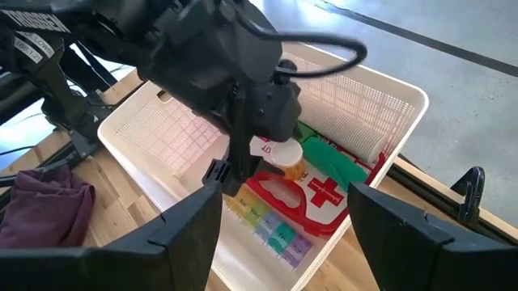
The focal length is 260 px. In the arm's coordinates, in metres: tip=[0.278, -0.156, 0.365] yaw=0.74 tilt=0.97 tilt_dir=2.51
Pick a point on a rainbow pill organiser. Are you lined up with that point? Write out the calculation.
Rainbow pill organiser: at (271, 226)
Spot straight below the gripper: (337, 281)
Error right in the image ≈ -0.102 m
Error up in the image ≈ 0.087 m
Image right, in the arm's axes = (cos(yaw), sin(yaw)) = (cos(0.74), sin(0.74)) = (0.738, 0.674)
Image up, in the arm's axes = (-sin(yaw), cos(yaw)) = (-0.674, 0.738)
Move = error right * image right + error up * image up = -0.102 * (0.738, 0.674) + 0.087 * (-0.674, 0.738) = (-0.134, -0.005) m
New position = tip + move = (0.278, -0.156) + (-0.134, -0.005) = (0.144, -0.161) m
Length of the move = sqrt((-0.134)^2 + (-0.005)^2) = 0.134 m
Lined up (within 0.02 m)? 0.134 >= 0.02, so no
